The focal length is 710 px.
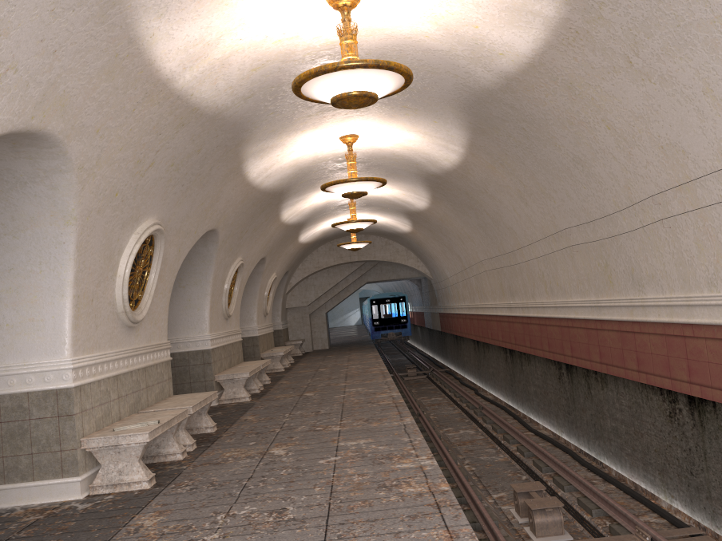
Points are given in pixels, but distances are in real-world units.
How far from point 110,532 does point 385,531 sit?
2.05 metres

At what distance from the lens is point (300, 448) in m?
7.56

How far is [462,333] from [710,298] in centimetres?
1478

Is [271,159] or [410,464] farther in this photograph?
[271,159]

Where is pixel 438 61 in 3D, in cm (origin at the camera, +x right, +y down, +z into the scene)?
(80, -217, 728)

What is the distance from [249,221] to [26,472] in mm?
7175

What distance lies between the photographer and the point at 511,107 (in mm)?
7718

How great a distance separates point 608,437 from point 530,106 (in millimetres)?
4564

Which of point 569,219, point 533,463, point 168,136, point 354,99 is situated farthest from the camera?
point 533,463

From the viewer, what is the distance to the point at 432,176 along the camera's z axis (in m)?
12.7

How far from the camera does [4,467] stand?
6290 millimetres

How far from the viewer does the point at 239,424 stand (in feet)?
31.8

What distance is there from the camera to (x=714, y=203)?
18.2 ft

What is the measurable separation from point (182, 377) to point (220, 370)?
0.83 meters

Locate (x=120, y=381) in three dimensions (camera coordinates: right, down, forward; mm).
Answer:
(-2548, 1174, 7601)

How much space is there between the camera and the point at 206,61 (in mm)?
6167

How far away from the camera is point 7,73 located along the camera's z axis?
422 cm

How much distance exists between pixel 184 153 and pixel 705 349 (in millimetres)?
5510

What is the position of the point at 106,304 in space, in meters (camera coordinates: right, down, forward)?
(-2.58, 0.34, 7.24)

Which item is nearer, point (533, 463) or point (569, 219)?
point (569, 219)

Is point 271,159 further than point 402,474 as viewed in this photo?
Yes

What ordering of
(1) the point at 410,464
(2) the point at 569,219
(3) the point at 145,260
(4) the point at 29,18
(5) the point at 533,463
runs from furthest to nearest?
(5) the point at 533,463 → (2) the point at 569,219 → (3) the point at 145,260 → (1) the point at 410,464 → (4) the point at 29,18

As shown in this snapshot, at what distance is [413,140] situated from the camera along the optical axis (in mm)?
10687
